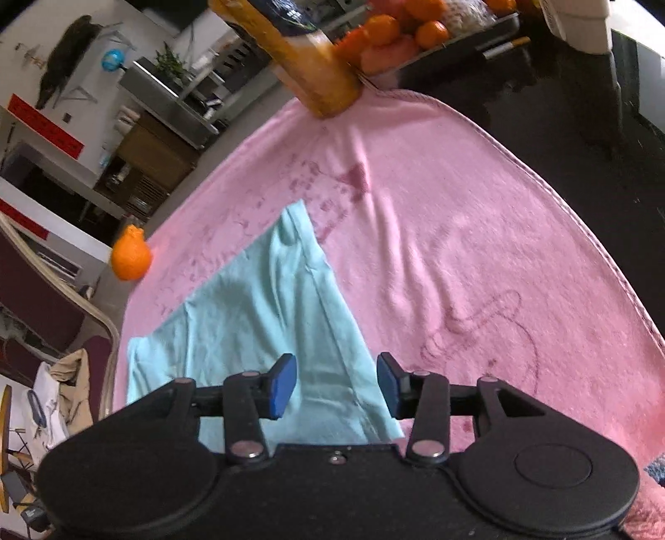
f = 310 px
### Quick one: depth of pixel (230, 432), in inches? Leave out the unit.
2.4

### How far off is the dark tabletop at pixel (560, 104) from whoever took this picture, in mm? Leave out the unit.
190

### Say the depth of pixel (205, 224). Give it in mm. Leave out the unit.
459

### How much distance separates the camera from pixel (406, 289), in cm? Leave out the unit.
21.0

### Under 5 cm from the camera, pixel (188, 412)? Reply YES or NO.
NO.

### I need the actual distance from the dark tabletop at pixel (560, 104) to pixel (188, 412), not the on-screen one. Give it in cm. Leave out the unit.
33.6

